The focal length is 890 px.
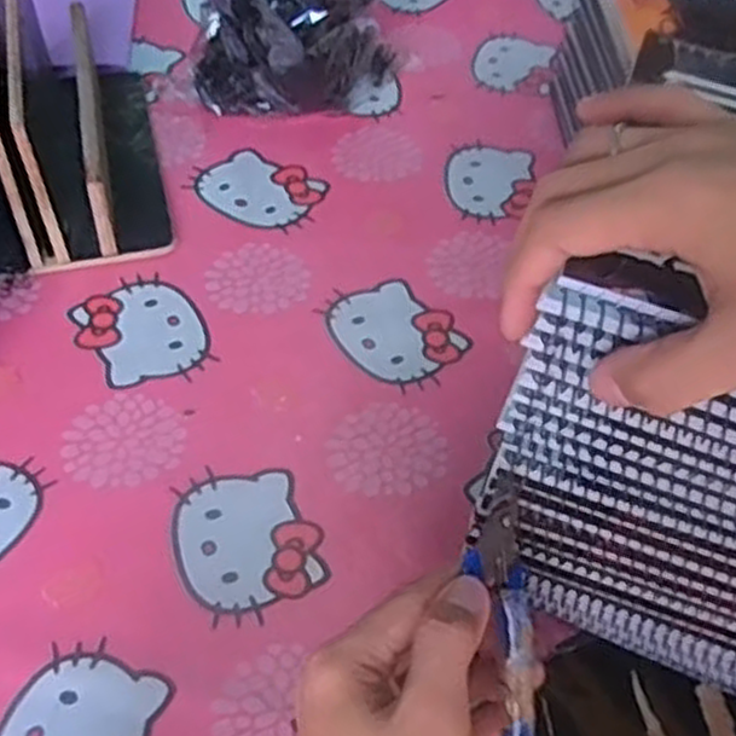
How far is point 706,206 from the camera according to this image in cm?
25.8

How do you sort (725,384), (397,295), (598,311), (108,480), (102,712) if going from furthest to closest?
(397,295), (108,480), (102,712), (598,311), (725,384)

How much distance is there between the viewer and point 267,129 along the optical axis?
687 mm

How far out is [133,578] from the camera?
461 millimetres

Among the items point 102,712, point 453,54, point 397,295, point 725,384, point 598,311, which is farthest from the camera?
point 453,54

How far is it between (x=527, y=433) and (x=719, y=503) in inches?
3.04

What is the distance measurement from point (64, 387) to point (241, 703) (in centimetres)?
21.8

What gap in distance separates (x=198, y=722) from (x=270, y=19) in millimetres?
448

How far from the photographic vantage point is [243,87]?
26.25 inches

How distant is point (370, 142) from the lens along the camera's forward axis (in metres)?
0.69

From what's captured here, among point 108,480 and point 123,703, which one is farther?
point 108,480

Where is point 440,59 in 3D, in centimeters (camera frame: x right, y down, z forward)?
(6.2, -26.1, 75.7)

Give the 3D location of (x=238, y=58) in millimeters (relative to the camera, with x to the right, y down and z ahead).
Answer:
(-94, -225, 655)

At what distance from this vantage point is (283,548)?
0.47 meters

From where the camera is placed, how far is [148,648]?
437 mm

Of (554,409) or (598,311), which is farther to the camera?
(554,409)

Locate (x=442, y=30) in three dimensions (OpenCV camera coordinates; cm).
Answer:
(6.6, -29.6, 78.6)

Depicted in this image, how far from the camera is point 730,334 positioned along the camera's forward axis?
0.25m

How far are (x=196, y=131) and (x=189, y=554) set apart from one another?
34.8 cm

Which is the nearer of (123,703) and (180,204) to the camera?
(123,703)

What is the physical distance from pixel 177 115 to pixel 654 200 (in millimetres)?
502

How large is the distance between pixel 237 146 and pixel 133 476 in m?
0.29

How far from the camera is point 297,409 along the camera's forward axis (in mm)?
530
